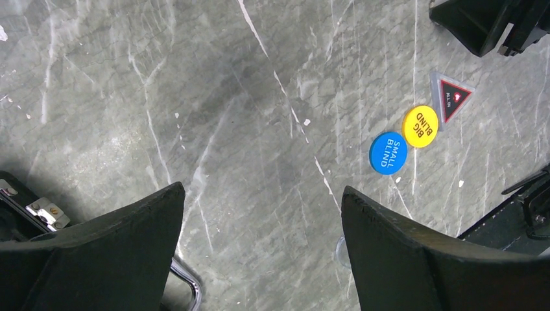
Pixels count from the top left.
nearest to the jaws — the token @ [451, 98] or the blue disc @ [388, 152]?
Answer: Measured against the token @ [451, 98] and the blue disc @ [388, 152], the gripper tips sit closer to the blue disc.
Please report the left/right offset of the silver handle @ [196, 288] from the gripper.
Answer: The sideways correction needed to align the end effector with the silver handle @ [196, 288] is 7.1 cm to the left.
If the gripper were to line up with the yellow disc @ [420, 125], would it shift left or right?
Answer: Relative to my fingers, the yellow disc @ [420, 125] is on my right.
After a 40 cm push forward along its pointing axis, is the end effector still shy of the yellow disc @ [420, 125]? (yes/no)
Answer: no
